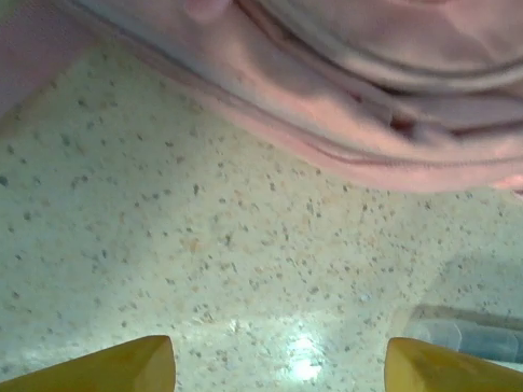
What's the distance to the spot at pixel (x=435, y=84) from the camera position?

It's 0.130m away.

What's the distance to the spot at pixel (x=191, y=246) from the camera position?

It's 0.184m away.

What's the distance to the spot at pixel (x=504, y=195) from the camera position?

It's 0.241m away.

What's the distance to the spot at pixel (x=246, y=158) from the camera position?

It's 0.188m away.

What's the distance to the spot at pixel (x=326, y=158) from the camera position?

It's 0.150m away.

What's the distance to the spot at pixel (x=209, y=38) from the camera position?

It's 0.121m away.

